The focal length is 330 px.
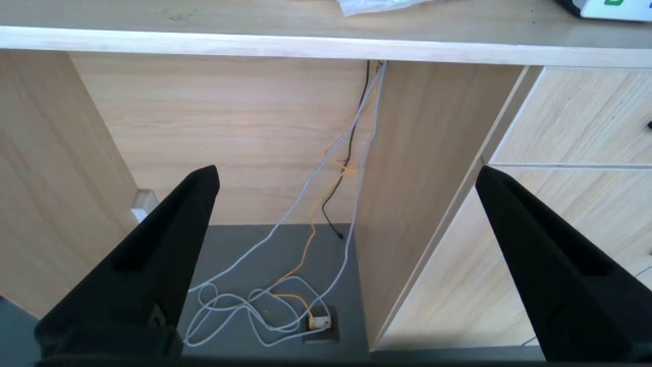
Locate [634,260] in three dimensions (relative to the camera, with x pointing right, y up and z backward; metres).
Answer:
(0.552, -0.127, -0.622)

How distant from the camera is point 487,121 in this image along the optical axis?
0.405 m

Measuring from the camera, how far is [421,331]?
87.4 cm

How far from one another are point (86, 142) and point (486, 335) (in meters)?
1.167

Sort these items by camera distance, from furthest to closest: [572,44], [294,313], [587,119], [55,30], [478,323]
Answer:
[294,313]
[478,323]
[587,119]
[572,44]
[55,30]

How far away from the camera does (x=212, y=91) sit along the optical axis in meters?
0.890

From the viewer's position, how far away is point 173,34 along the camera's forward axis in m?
0.260

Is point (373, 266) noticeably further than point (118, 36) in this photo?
Yes

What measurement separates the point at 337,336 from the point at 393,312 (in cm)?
35.5

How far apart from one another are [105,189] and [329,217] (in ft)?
2.393

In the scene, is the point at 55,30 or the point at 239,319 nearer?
the point at 55,30

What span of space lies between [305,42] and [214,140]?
2.643 ft

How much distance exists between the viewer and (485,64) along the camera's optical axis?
0.413 m

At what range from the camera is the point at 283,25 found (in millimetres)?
287

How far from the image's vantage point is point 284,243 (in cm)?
126.9

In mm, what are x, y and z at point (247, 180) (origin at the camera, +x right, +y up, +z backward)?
(-273, 30, -1140)

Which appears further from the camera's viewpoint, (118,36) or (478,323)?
(478,323)

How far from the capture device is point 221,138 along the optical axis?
1.003 meters

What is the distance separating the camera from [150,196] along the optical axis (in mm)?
1141

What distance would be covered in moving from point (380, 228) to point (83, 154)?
78.7 centimetres

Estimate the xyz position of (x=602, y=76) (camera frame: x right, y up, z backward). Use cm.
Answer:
(25.4, 10.5, -31.9)

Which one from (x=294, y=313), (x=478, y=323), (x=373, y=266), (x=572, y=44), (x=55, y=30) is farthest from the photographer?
(x=294, y=313)

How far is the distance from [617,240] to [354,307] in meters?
0.763
